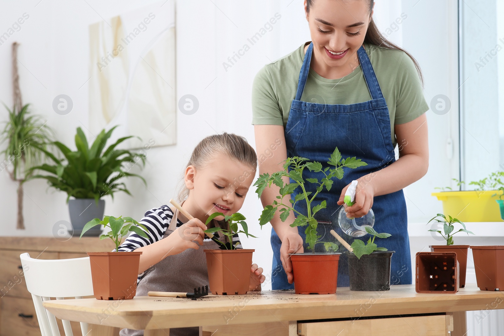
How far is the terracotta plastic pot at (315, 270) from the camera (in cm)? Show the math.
Opposite edges: (290, 258), (339, 258)
True size across the view ≈ 12.0 cm
Size in pixels = 339 - 290 = 49 px
Focal length ≈ 1280 px
Distance = focal length × true size / size in pixels = 1280 × 12.0 / 49 = 313.5 cm
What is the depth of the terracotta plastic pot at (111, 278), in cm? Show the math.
Opposite edges: (87, 253), (142, 253)
True size across the view ≈ 12.7 cm
Size in pixels = 142 - 87 = 55 px
Distance = focal length × true size / size in pixels = 1280 × 12.7 / 55 = 295.6 cm
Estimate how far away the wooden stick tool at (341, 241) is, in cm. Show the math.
Opposite edges: (330, 230), (352, 251)
True size across the view ≈ 7.8 cm
Size in pixels = √((352 - 330)² + (251 - 230)²) = 30 px
Distance = focal length × true size / size in pixels = 1280 × 7.8 / 30 = 332.8 cm
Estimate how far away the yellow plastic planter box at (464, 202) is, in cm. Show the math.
Opposite edges: (431, 193), (496, 192)
True size across the view ≈ 23.4 cm
Size in pixels = √((496 - 431)² + (193 - 192)²) = 65 px
Distance = focal length × true size / size in pixels = 1280 × 23.4 / 65 = 460.8 cm
